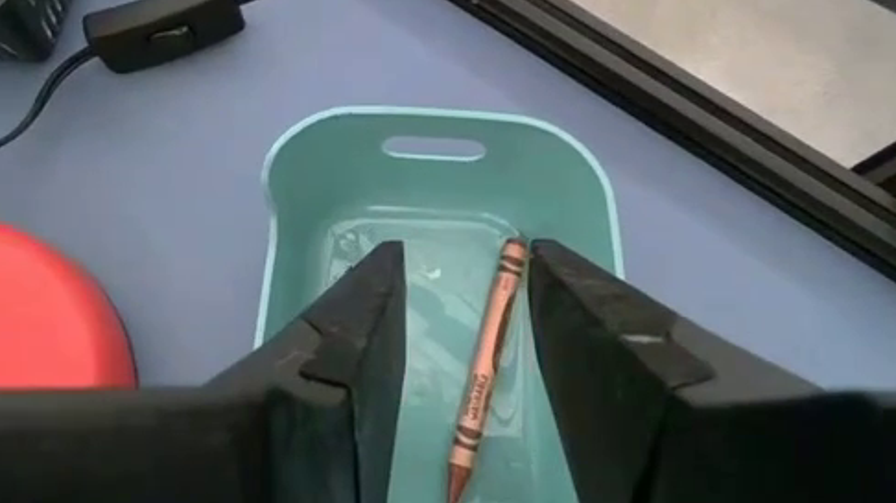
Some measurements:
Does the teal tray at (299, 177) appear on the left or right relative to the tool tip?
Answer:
left
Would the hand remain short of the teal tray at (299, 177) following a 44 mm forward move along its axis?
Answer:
Yes
